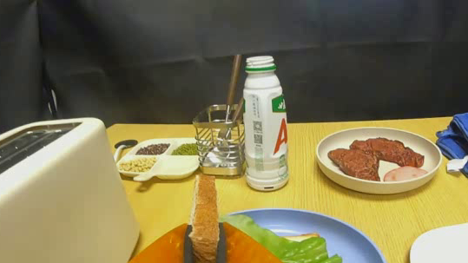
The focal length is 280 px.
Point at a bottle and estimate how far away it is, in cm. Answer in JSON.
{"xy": [264, 126], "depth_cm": 36.9}
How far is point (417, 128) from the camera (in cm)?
50.6
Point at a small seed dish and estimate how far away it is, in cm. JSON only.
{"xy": [158, 158], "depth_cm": 50.9}
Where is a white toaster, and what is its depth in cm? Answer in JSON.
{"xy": [23, 207], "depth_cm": 13.3}
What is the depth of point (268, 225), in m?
0.289
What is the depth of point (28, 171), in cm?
14.8
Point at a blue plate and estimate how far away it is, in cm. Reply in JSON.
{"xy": [365, 257], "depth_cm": 20.1}
